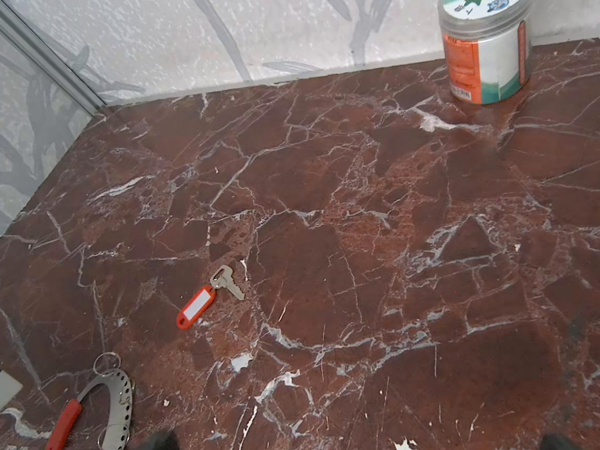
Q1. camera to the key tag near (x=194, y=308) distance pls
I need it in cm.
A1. 37.1 centimetres

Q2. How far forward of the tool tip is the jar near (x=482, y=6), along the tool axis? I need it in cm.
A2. 30.8 centimetres

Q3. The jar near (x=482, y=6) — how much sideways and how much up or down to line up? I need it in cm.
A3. right by 11.8 centimetres and up by 11.5 centimetres

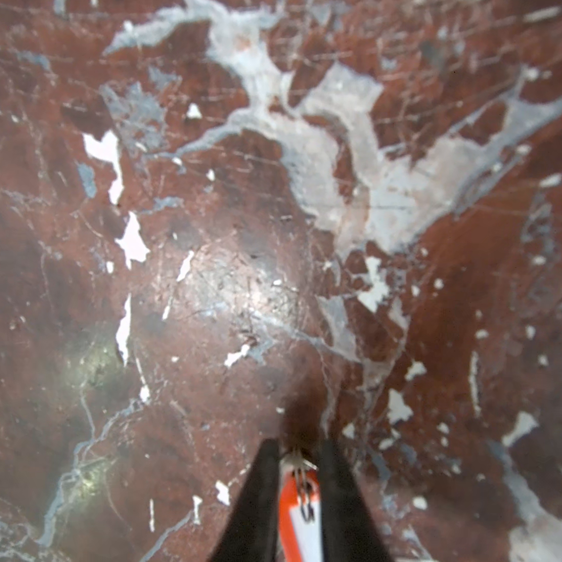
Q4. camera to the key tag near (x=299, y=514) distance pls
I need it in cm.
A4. 10.1 centimetres

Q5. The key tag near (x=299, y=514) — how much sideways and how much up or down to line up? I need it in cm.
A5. right by 0.2 centimetres and down by 2.1 centimetres

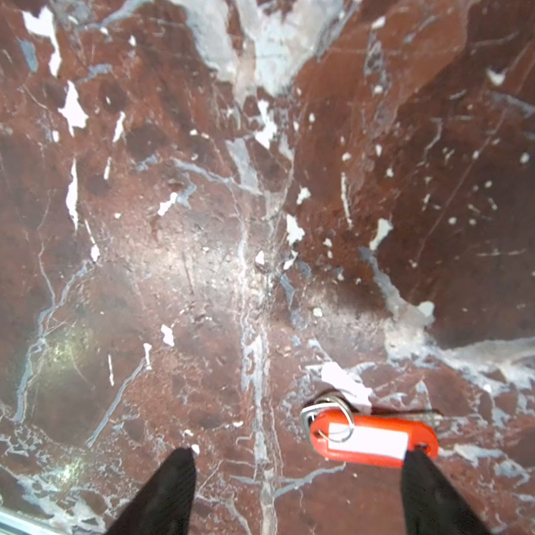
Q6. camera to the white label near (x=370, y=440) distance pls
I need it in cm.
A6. 14.0 centimetres

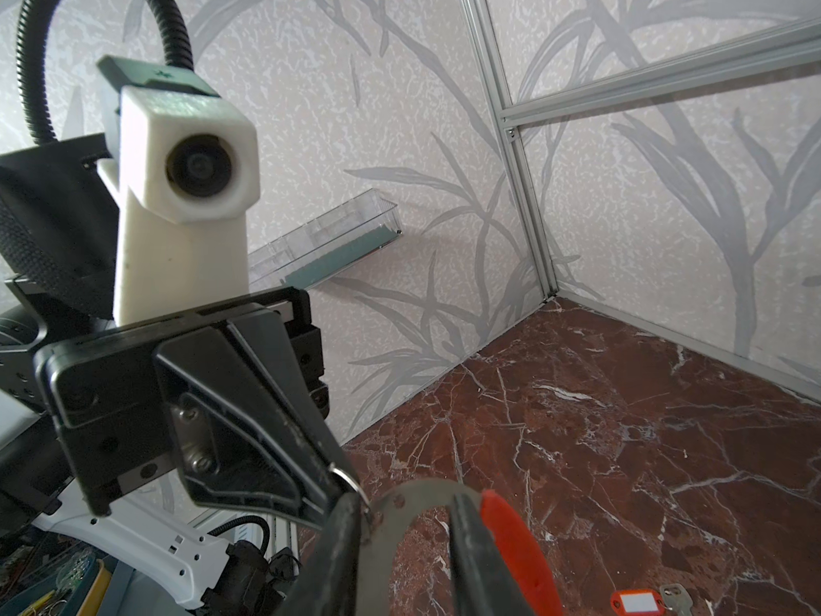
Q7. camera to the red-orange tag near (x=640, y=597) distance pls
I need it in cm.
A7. 36.0 centimetres

